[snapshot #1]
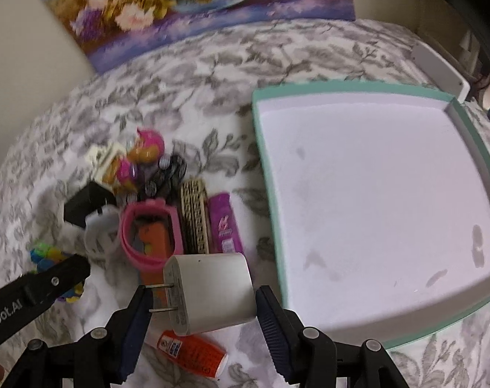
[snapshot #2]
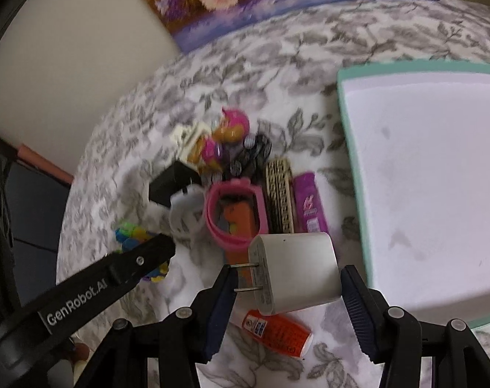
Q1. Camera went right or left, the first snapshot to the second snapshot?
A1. left

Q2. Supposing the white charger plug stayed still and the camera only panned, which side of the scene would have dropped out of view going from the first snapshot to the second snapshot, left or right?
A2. right

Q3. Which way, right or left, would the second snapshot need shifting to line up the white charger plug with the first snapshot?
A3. left

